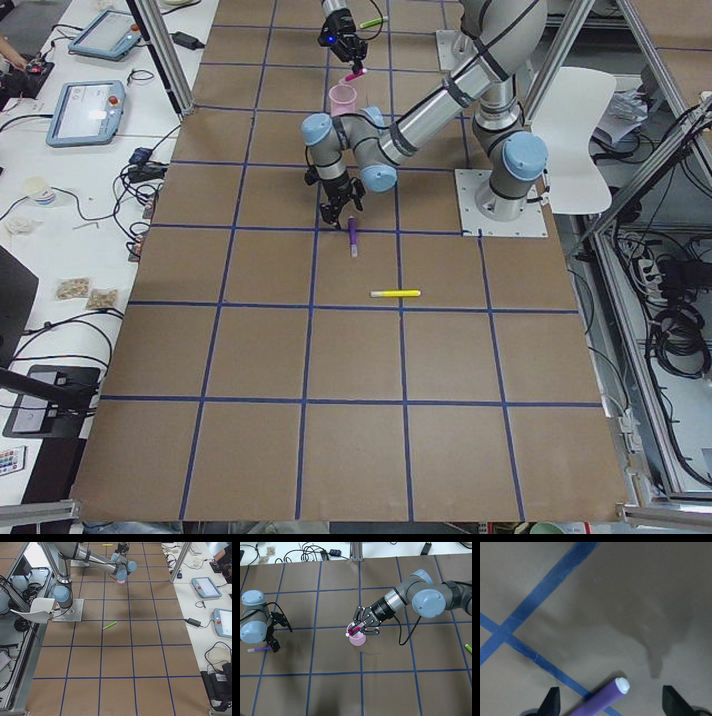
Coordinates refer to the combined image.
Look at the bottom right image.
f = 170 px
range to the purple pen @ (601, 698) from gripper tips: 12 millimeters
